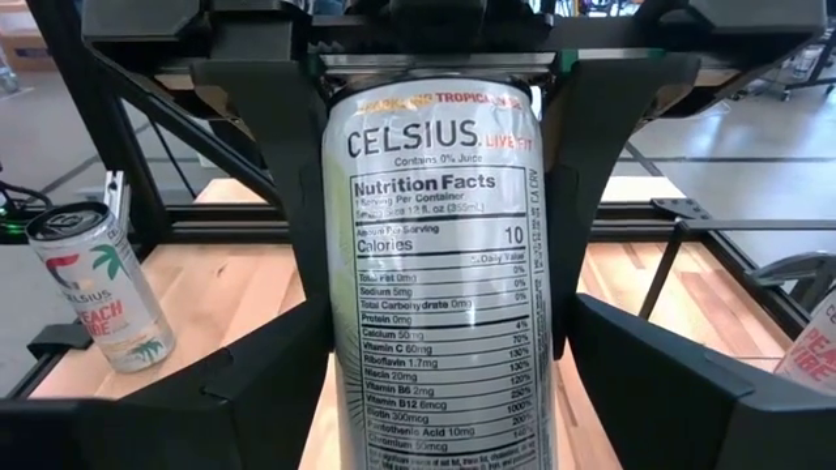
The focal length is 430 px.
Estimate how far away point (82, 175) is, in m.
2.29
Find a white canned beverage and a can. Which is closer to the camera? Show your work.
White canned beverage: pixel (434, 161), depth ≈ 8.6 cm
Can: pixel (807, 363), depth ≈ 26.8 cm
Compare the depths: 8.6 < 26.8
Closer: white canned beverage
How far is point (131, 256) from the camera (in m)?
0.36
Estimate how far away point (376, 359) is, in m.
0.09
